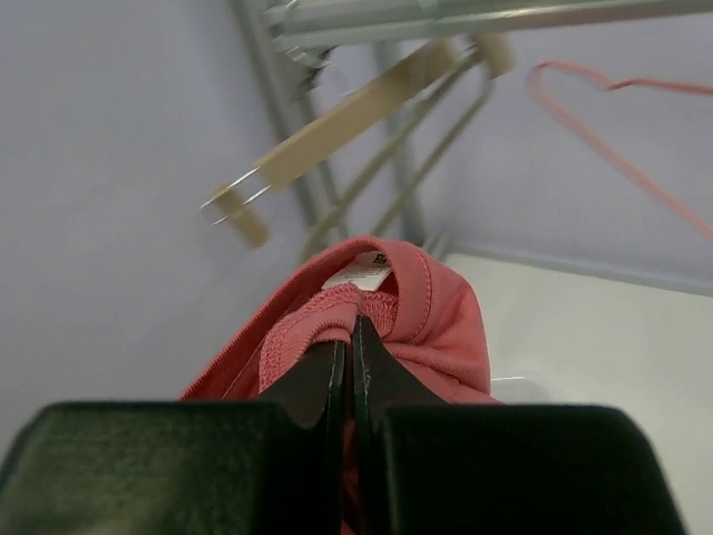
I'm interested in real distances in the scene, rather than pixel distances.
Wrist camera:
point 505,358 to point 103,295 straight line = 53.4 centimeters.
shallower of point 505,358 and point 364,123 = Point 364,123.
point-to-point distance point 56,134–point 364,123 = 21.5 centimeters.
